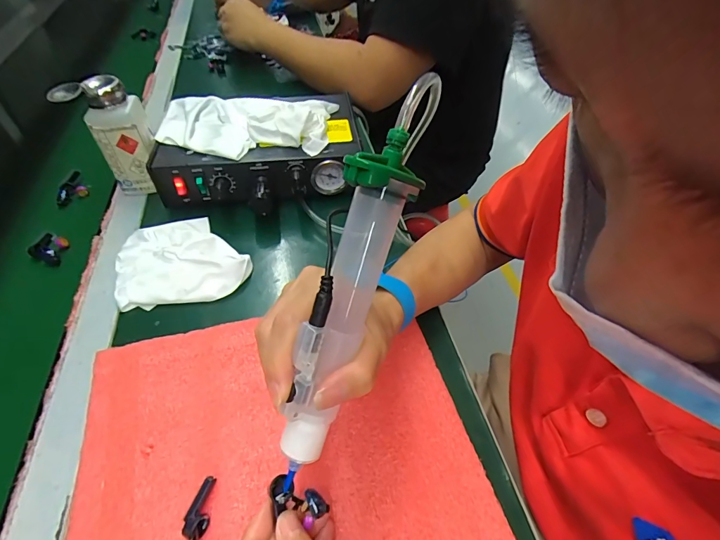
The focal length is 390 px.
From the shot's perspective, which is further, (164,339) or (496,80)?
(496,80)

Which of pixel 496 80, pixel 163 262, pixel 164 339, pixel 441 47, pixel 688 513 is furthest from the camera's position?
pixel 496 80

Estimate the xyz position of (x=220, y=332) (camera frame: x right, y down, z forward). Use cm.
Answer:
(-12.0, 5.4, 33.7)

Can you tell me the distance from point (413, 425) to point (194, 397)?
16.8cm

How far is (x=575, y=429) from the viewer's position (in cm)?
26.0

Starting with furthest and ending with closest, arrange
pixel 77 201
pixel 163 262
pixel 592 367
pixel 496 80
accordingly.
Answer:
pixel 496 80 > pixel 77 201 > pixel 163 262 > pixel 592 367

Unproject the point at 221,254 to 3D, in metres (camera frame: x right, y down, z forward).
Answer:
(-0.134, -0.015, 0.381)

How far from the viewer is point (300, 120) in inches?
17.03

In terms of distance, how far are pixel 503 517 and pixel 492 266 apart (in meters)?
0.229

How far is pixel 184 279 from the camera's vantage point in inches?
14.39

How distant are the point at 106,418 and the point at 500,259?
36.8cm

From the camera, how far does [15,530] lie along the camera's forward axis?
0.820 feet

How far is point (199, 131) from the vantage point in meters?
0.448

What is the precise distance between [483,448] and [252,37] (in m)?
0.706

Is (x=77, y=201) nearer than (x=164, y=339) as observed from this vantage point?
No

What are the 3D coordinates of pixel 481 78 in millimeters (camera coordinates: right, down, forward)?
(231, -363, 741)

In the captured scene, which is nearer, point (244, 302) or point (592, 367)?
point (592, 367)

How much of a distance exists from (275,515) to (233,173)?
13.22 inches

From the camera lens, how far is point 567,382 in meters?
0.266

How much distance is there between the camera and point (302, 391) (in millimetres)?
200

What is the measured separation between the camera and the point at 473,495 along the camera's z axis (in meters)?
0.260

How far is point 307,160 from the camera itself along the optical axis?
1.427ft

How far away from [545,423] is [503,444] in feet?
0.350
